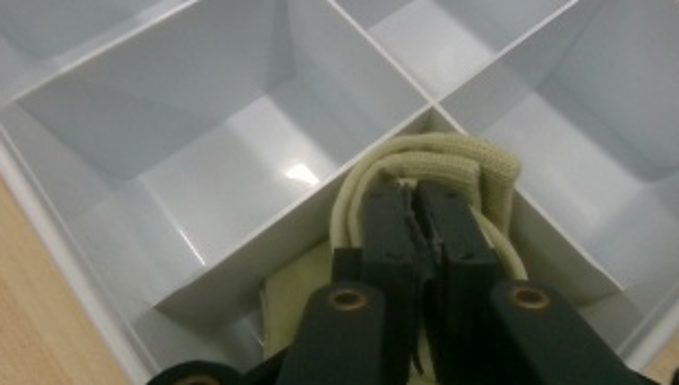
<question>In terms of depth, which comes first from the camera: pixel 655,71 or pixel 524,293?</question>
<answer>pixel 524,293</answer>
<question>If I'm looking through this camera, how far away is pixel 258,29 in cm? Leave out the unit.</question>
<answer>14.7</answer>
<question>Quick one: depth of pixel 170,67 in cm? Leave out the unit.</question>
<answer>13.5</answer>
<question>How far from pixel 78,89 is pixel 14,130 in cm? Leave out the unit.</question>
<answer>2.8</answer>
